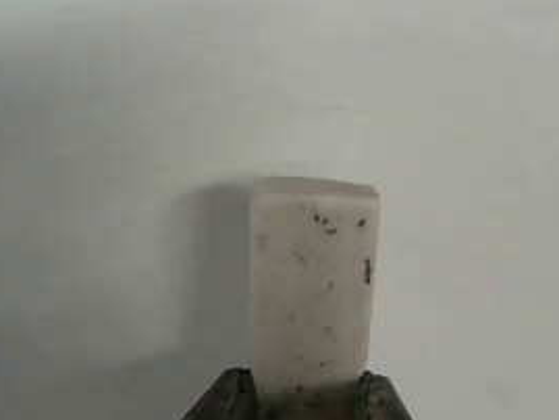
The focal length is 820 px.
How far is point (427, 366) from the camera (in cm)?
18.9
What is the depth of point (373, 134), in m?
0.163
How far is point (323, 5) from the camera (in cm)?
15.0
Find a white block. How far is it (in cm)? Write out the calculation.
Location: (314, 225)
Endpoints: (252, 332), (368, 332)
Apparent span = 368 - 252 = 116 px
Real span ≈ 2.0 cm
Distance from the camera = focal length * real span / apparent span = 820 * 2.0 / 116 = 14.1 cm
